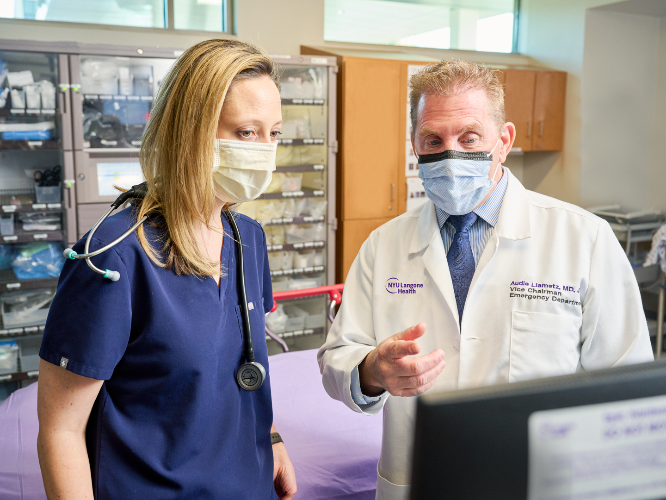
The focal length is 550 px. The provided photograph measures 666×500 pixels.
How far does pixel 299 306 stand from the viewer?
4.71 m

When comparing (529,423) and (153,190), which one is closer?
(529,423)

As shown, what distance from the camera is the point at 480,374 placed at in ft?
4.04

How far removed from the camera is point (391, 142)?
4.56m

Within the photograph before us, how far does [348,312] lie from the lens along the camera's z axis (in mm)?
1383

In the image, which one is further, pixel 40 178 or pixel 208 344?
pixel 40 178

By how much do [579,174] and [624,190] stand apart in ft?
2.02

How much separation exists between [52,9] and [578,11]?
4580mm

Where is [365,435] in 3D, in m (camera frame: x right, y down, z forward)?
(0.12, 0.71, 2.08)

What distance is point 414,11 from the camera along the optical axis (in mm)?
5484

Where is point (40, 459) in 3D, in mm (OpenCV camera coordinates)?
(-549, 393, 1045)

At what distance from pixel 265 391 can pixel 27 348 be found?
340cm

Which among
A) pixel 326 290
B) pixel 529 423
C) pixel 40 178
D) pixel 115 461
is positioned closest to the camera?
pixel 529 423

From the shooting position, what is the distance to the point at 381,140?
14.8 ft

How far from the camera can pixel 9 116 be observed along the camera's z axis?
11.8 ft

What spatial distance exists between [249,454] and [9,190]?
11.6ft

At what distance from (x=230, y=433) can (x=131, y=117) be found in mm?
3250

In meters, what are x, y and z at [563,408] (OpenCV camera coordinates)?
(0.19, 0.13, 0.45)

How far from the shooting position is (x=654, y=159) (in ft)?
18.3

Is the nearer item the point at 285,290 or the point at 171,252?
the point at 171,252

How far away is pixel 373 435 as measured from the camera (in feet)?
6.85

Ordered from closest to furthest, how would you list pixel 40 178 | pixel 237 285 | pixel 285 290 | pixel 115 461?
pixel 115 461
pixel 237 285
pixel 40 178
pixel 285 290

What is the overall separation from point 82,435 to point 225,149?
2.11 ft
